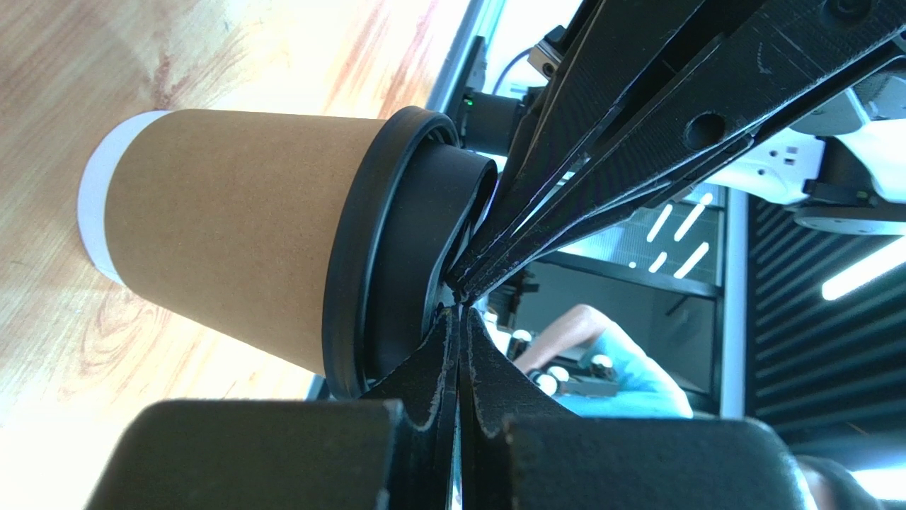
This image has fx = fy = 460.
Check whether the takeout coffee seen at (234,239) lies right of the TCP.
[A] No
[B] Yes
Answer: [A] No
